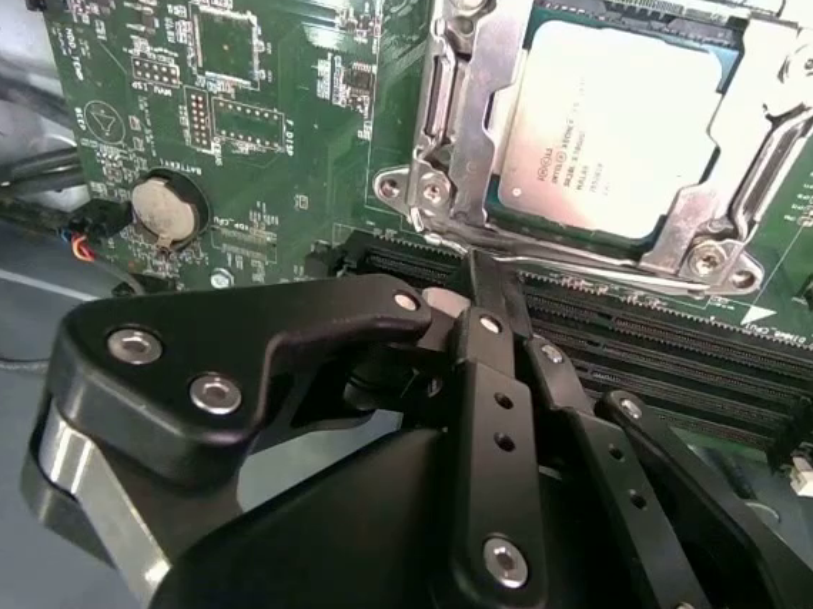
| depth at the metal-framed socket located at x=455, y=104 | 13.0 cm |
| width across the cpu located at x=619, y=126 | 4.4 cm |
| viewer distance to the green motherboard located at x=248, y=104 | 14.7 cm |
